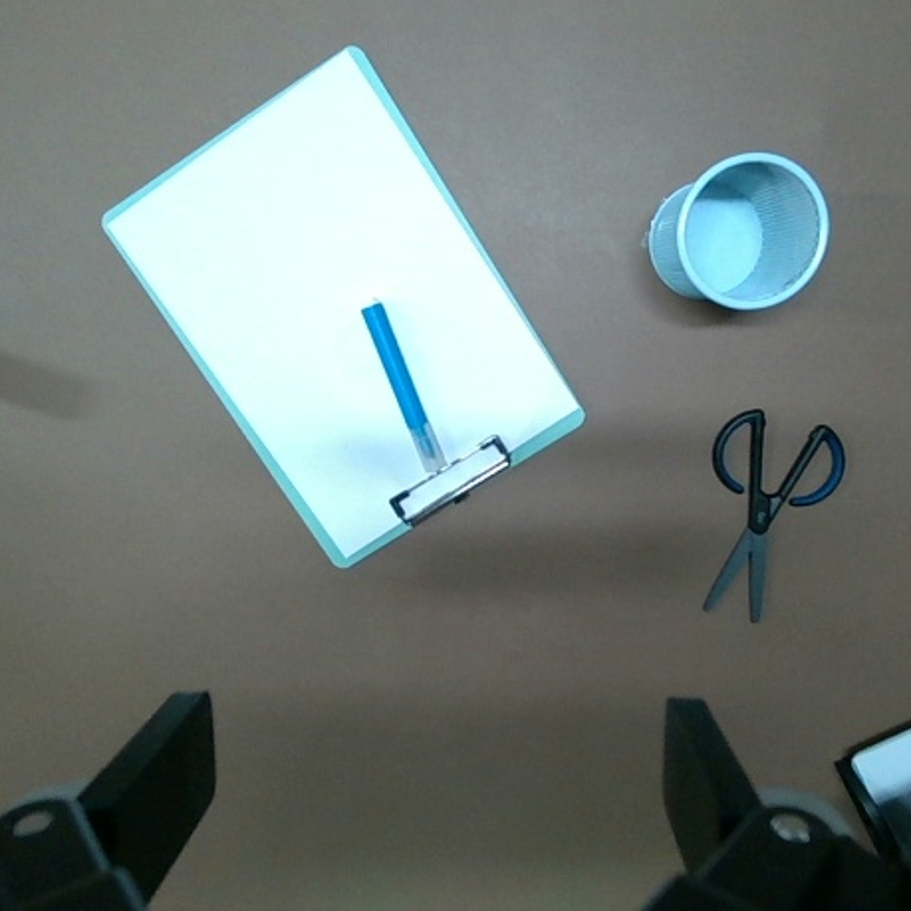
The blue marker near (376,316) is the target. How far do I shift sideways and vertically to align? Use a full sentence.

The in-plane displacement between the gripper axis and the blue marker near (376,316) amounts to 0.070 m left and 0.101 m up.

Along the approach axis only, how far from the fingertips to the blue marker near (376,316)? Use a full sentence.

Along the tool axis, the blue marker near (376,316) sits beyond the tool tip by 0.391 m.

